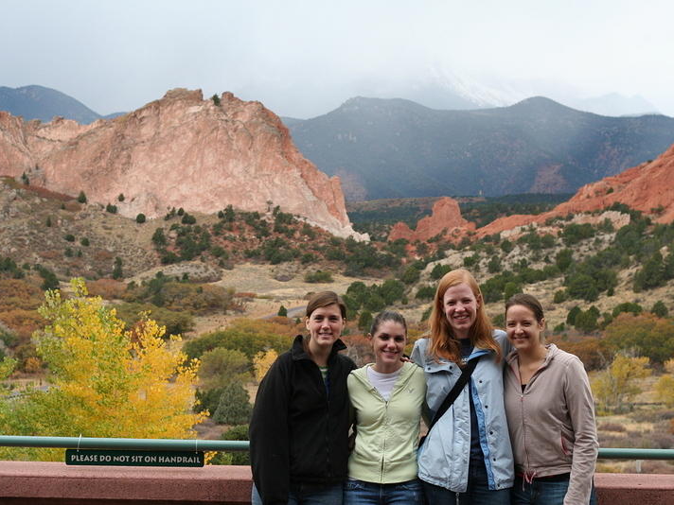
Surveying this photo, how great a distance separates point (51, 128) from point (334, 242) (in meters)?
39.2

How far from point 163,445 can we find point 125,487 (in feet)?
0.89

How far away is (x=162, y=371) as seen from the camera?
11.7 metres

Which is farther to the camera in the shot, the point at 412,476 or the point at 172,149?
the point at 172,149

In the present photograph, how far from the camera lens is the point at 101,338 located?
11232mm

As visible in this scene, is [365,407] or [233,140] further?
[233,140]

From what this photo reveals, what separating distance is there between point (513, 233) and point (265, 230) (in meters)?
24.9

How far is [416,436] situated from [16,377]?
24201mm

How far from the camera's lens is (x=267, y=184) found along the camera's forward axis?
232ft

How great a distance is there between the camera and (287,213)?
69530mm

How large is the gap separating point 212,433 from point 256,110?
63620mm

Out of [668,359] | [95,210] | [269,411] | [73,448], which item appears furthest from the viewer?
[95,210]

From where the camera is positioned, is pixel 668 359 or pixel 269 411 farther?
pixel 668 359

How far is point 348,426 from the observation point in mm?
2801

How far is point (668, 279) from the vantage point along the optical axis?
1189 inches

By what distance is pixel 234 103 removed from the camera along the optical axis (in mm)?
74114

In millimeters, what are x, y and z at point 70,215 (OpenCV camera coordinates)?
(-26869, -3770, 62400)

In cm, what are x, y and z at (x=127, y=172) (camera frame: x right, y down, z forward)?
(-2338, -892, 6905)

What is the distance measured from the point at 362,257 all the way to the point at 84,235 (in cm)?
2708

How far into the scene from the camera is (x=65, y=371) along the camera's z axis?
444 inches

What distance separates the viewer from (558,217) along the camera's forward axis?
2277 inches

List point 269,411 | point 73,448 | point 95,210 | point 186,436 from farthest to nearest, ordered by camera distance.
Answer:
point 95,210 → point 186,436 → point 73,448 → point 269,411

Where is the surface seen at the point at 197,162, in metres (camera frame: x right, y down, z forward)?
(-15.42, -9.98, 68.41)
